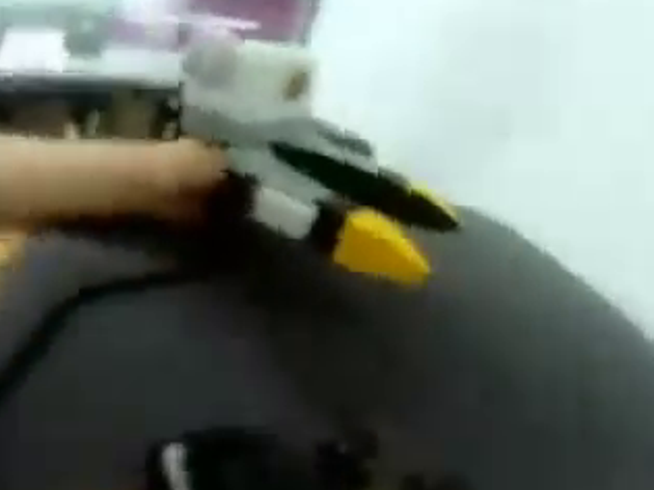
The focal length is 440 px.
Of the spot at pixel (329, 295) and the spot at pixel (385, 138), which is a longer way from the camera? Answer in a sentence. I'd go with the spot at pixel (385, 138).
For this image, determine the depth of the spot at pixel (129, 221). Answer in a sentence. I'd estimate 311 millimetres.
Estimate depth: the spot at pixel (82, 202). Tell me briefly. About 280 millimetres from the camera.
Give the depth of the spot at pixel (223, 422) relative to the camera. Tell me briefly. Close to 156 millimetres.
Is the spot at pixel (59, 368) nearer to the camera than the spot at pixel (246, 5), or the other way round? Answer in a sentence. That's the spot at pixel (59, 368).
